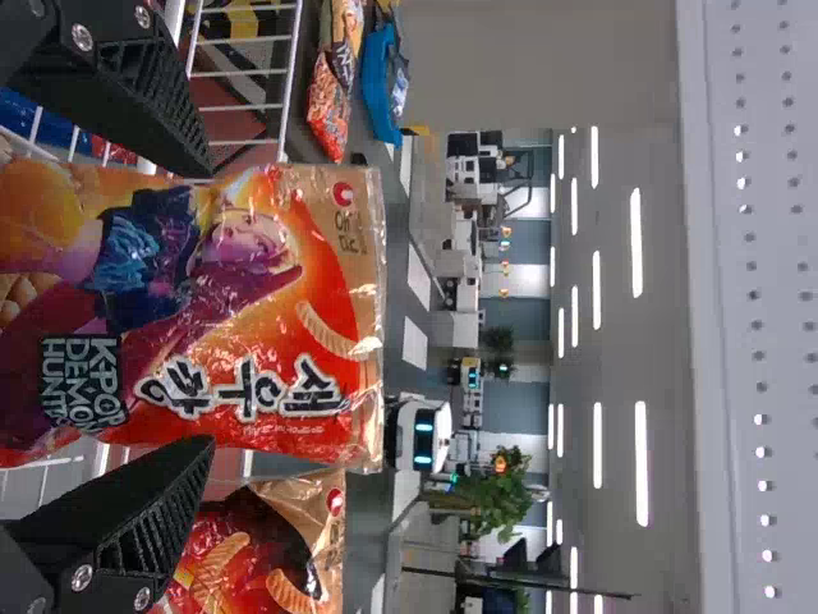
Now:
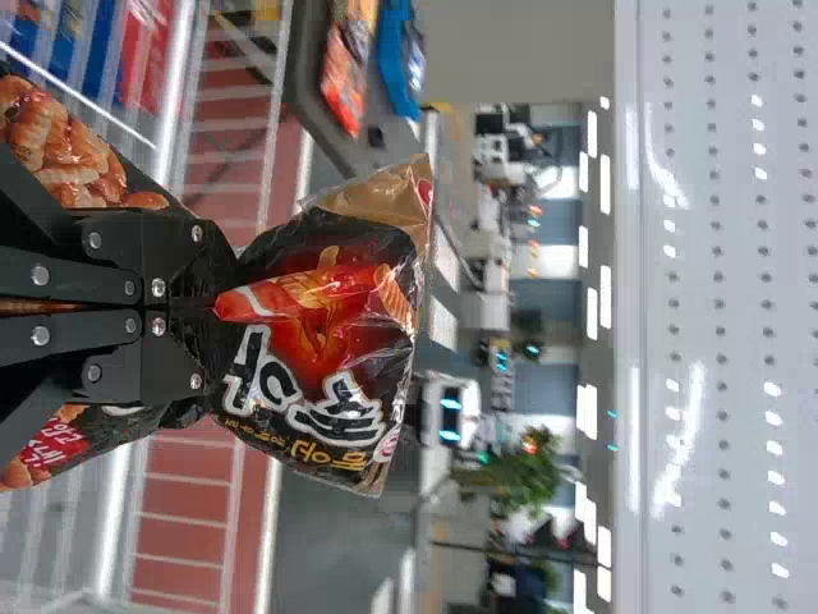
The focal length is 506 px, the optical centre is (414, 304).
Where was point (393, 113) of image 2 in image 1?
[373, 137]
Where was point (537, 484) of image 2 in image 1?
[507, 504]
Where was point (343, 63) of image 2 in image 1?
[329, 89]
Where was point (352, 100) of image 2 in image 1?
[336, 126]
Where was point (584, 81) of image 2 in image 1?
[564, 110]
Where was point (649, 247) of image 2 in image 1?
[728, 347]
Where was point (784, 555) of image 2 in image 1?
out of view
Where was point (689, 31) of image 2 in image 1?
[762, 99]
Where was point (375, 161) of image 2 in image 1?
hidden
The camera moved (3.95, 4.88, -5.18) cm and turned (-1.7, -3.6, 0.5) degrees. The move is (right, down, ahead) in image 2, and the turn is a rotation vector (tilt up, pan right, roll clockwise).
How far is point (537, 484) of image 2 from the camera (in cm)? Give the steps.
Same point in image 1: (507, 504)
Lens distortion: small
Without the rotation = (507, 504) rotated by (1.7, 3.6, -0.5) degrees = (541, 488)
Parallax in x = 541 - 537 = 4 px, too small to triangulate
Depth ≈ 608.7 cm
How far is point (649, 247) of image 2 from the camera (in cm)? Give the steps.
Same point in image 1: (728, 347)
Lens distortion: small
Without the rotation = (728, 347) rotated by (1.7, 3.6, -0.5) degrees = (773, 330)
Parallax in x = 773 - 649 = 124 px
Pixels from centre = 773 - 414 = 359 px
Depth = (focal length · move right - pixels from centre · move ahead) / parallax = (506 · 3.95 - 359 · (-5.18)) / 124 = (1998.7 - (-1859.62)) / 124 = 3858.32 / 124 = 31.1 cm
